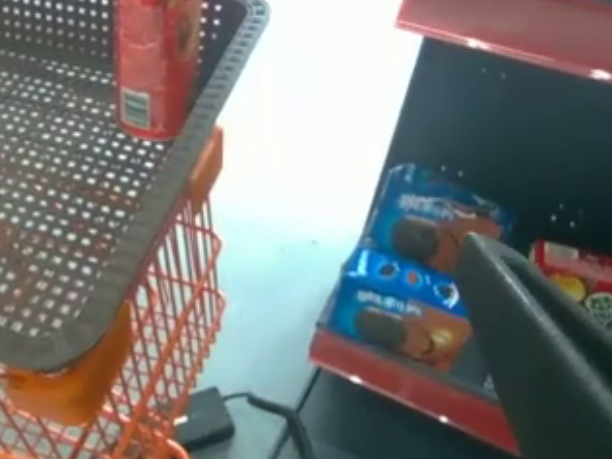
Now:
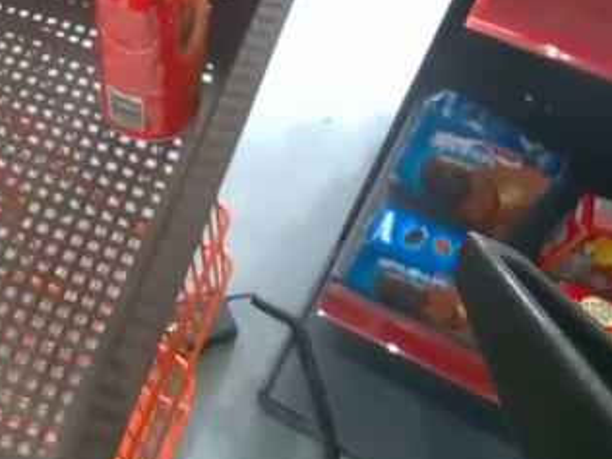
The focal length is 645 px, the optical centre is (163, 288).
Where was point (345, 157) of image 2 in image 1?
[330, 273]
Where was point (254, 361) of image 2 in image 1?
[251, 456]
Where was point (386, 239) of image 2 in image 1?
[362, 272]
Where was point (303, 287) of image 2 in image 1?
[296, 387]
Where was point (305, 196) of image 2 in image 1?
[294, 306]
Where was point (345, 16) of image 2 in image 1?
[323, 158]
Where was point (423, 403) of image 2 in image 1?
out of view
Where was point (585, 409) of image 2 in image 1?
on the gripper
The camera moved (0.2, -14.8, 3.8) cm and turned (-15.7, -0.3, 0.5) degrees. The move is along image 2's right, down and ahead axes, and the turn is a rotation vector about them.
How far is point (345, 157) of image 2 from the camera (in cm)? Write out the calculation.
Same point in image 1: (330, 273)
Lens distortion: small
Without the rotation = (330, 273) rotated by (15.7, 0.3, -0.5) degrees = (340, 89)
Shift in y = 89 - 157 = -68 px
Pixels from centre = 89 - 288 = -199 px
Depth = (focal length * move down - pixels from centre * move ahead) / shift = (645 * (-14.8) - (-199) * 3.8) / (-68) = (-9546 - (-756.2)) / (-68) = -8789.8 / (-68) = 129.3 cm
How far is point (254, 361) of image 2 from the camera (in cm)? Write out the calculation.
Same point in image 1: (251, 456)
Lens distortion: small
Without the rotation = (251, 456) rotated by (15.7, 0.3, -0.5) degrees = (252, 275)
Shift in y = 275 - 361 = -86 px
Pixels from centre = 275 - 288 = -13 px
Depth = (focal length * move down - pixels from centre * move ahead) / shift = (645 * (-14.8) - (-13) * 3.8) / (-86) = (-9546 - (-49.4)) / (-86) = -9496.6 / (-86) = 110.4 cm
